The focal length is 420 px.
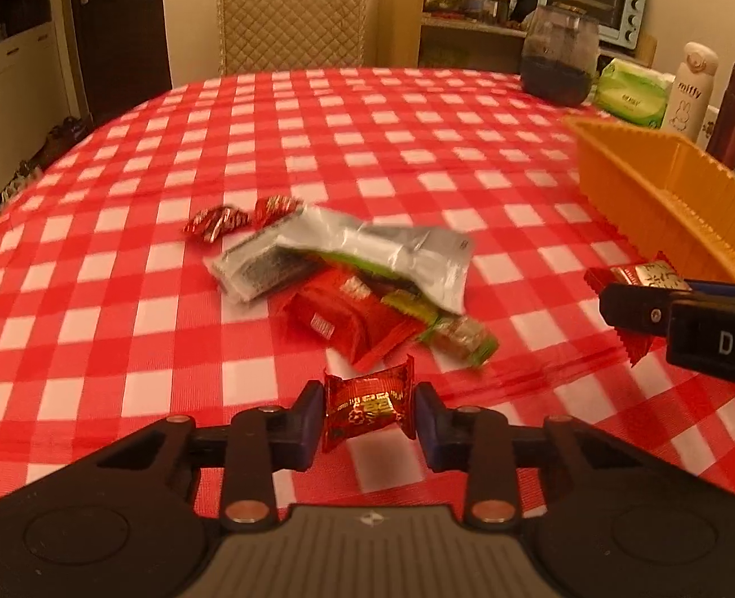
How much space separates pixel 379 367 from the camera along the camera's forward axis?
0.696ft

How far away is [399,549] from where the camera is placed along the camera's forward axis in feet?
0.17

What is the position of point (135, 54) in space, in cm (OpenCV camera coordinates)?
(-162.8, -169.3, 225.2)

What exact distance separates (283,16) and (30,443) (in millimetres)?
1197

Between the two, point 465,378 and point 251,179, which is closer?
point 465,378

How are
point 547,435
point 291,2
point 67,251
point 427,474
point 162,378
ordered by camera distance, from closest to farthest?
point 547,435
point 427,474
point 162,378
point 67,251
point 291,2

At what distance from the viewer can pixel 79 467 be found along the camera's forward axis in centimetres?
6.3

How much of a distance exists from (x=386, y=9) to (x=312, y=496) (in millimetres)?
1394

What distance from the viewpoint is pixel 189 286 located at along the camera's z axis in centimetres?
24.9

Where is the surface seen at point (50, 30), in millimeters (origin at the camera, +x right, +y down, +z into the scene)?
(-2122, -1764, 1751)

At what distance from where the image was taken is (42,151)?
6.302 feet

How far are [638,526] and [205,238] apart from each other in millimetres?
285

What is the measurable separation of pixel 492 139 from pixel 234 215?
0.30 m

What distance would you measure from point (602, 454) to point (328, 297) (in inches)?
6.21

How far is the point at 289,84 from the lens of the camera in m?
0.56

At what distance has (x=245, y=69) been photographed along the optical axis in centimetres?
104.5

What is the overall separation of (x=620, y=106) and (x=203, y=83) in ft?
2.31

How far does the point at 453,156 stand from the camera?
38.9cm

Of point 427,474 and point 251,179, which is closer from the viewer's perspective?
point 427,474

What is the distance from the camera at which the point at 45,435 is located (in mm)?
164

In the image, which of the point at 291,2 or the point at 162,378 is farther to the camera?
the point at 291,2

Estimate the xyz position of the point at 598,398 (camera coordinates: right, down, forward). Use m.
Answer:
(0.125, 0.055, 0.200)

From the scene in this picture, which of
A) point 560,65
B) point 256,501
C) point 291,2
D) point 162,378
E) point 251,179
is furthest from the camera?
point 291,2
